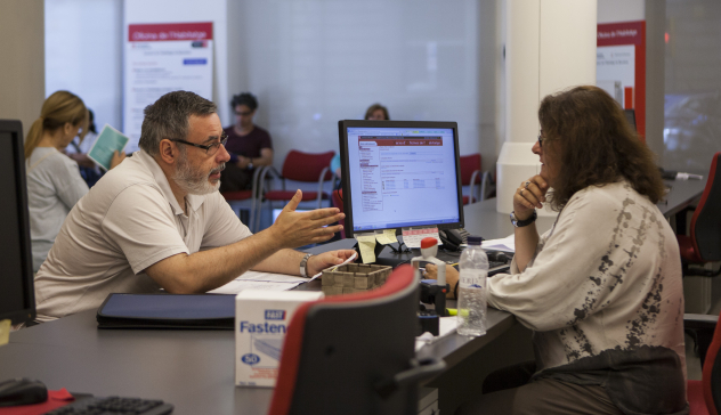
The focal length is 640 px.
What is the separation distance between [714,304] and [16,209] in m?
4.45

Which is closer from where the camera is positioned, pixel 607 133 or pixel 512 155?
pixel 607 133

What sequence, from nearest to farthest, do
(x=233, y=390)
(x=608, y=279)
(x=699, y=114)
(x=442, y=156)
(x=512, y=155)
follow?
1. (x=233, y=390)
2. (x=608, y=279)
3. (x=442, y=156)
4. (x=512, y=155)
5. (x=699, y=114)

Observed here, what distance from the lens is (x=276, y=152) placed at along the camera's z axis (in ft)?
23.2

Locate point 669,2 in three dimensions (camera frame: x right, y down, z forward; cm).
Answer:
(286, -190, 592)

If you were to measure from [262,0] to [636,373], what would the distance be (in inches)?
255

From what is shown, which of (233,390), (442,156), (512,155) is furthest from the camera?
(512,155)

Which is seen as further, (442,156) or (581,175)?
(442,156)

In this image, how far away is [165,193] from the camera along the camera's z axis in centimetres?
183

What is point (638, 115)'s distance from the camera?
575cm

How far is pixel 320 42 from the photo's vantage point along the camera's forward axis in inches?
274

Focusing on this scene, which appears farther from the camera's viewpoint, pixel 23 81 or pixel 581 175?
pixel 23 81

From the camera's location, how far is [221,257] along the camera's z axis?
1.66 metres

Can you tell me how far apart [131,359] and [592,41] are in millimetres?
2825

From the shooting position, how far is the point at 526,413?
4.57ft

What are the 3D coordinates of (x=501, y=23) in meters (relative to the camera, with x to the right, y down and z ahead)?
(1.39, -1.82, 6.30)

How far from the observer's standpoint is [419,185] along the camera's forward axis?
1.97 metres

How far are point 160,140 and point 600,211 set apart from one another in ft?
4.04

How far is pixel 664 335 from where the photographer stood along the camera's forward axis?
1.39m

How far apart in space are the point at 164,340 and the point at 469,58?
18.5 feet

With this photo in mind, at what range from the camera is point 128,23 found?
727 centimetres

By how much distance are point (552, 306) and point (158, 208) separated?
105cm

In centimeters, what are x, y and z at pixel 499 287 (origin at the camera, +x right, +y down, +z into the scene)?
(31, 18, 143)
